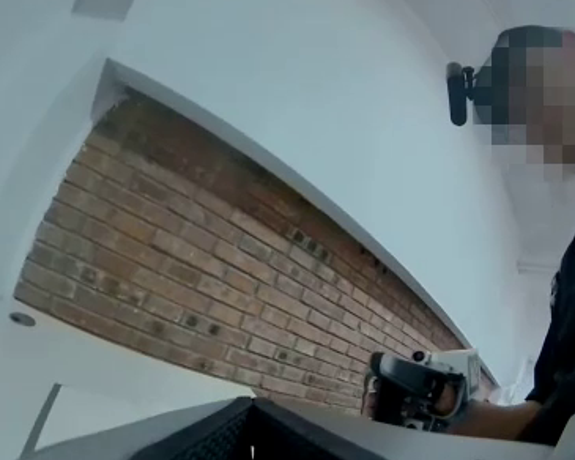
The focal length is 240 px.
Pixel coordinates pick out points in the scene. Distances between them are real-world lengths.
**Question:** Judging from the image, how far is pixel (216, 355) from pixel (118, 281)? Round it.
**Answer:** 15 inches.

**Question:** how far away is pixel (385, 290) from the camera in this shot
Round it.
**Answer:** 44 inches.

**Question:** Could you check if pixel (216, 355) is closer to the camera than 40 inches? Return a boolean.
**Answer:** True

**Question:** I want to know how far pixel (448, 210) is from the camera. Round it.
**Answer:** 48 inches.

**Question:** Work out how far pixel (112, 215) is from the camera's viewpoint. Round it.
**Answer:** 22 inches.

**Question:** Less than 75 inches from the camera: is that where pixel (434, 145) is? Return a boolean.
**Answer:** True

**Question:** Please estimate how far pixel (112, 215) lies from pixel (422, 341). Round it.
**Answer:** 69 inches.

